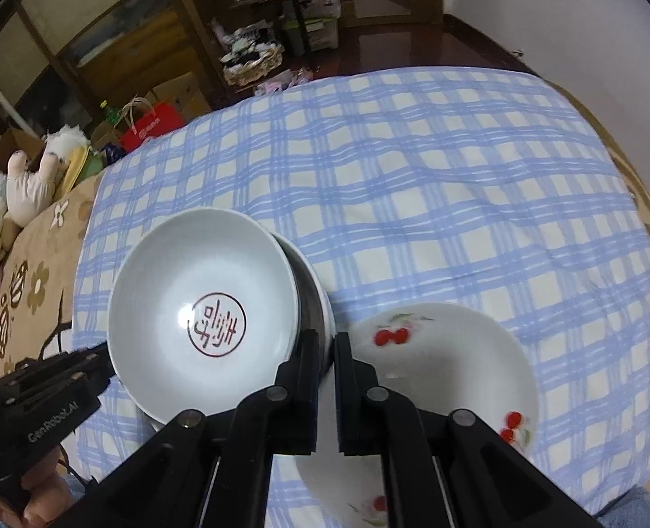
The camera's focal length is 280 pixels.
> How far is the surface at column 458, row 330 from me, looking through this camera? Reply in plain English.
Its depth is about 7.4 inches.
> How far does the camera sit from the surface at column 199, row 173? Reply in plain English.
13.4 inches or so.
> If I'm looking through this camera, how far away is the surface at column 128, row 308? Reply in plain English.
Its depth is about 5.4 inches.
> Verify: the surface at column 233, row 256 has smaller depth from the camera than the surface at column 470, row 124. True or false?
True
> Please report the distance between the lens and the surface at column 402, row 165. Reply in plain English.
Approximately 10.9 inches.
